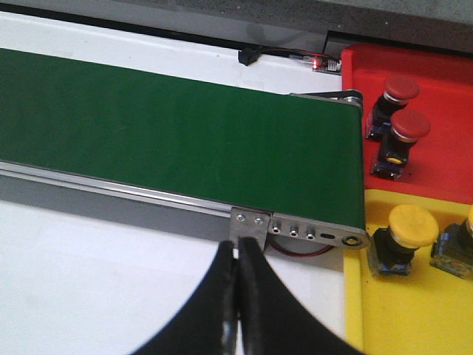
* **3D dist the green conveyor belt @ (233, 146) to the yellow tray @ (417, 313):** 22 cm
* **nearer item, the red button @ (401, 86) vs the yellow tray @ (417, 313):** The yellow tray
* **the yellow button @ (414, 227) span across:** 4 cm
